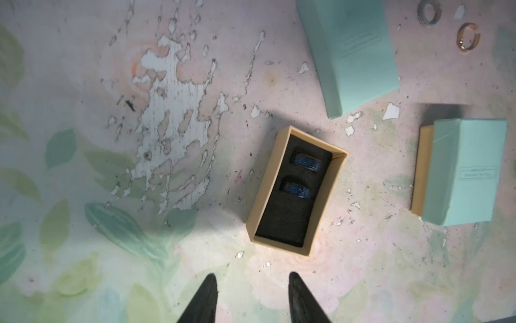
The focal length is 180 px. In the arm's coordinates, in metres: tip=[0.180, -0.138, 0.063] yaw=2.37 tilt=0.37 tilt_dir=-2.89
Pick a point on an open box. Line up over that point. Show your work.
Open box: at (264, 195)
Where the gripper would land: (239, 230)
Gap right in the image: about 0.015 m
Gap up in the image: about 0.031 m
Image right, in the arm's axes = (cos(yaw), sin(yaw)) = (cos(2.37), sin(2.37)) = (-0.717, 0.697)
Image up, in the arm's axes = (-sin(yaw), cos(yaw)) = (-0.697, -0.717)
Move = gap right * image right + gap up * image up = 0.015 * (-0.717, 0.697) + 0.031 * (-0.697, -0.717) = (-0.032, -0.012) m
New position = tip + move = (0.180, -0.138) + (-0.032, -0.012) = (0.148, -0.150) m
Length of the move = sqrt((-0.032)^2 + (-0.012)^2) = 0.034 m
Already lined up (within 0.02 m)? 0.034 >= 0.02, so no
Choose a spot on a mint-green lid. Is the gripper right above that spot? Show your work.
Mint-green lid: at (351, 53)
Where the gripper would land: (239, 230)
Gap right in the image: about 0.076 m
Gap up in the image: about 0.120 m
Image right, in the arm's axes = (cos(yaw), sin(yaw)) = (cos(2.37), sin(2.37)) = (-0.717, 0.697)
Image up, in the arm's axes = (-sin(yaw), cos(yaw)) = (-0.697, -0.717)
Move = gap right * image right + gap up * image up = 0.076 * (-0.717, 0.697) + 0.120 * (-0.697, -0.717) = (-0.138, -0.033) m
New position = tip + move = (0.180, -0.138) + (-0.138, -0.033) = (0.042, -0.171) m
Length of the move = sqrt((-0.138)^2 + (-0.033)^2) = 0.142 m
Lined up (within 0.02 m)? 0.142 >= 0.02, so no
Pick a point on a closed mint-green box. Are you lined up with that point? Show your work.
Closed mint-green box: at (466, 170)
Where the gripper would land: (239, 230)
Gap right in the image: about 0.172 m
Gap up in the image: about 0.044 m
Image right, in the arm's axes = (cos(yaw), sin(yaw)) = (cos(2.37), sin(2.37)) = (-0.717, 0.697)
Image up, in the arm's axes = (-sin(yaw), cos(yaw)) = (-0.697, -0.717)
Move = gap right * image right + gap up * image up = 0.172 * (-0.717, 0.697) + 0.044 * (-0.697, -0.717) = (-0.154, 0.088) m
New position = tip + move = (0.180, -0.138) + (-0.154, 0.088) = (0.026, -0.050) m
Length of the move = sqrt((-0.154)^2 + 0.088^2) = 0.177 m
Lined up (within 0.02 m)? 0.177 >= 0.02, so no
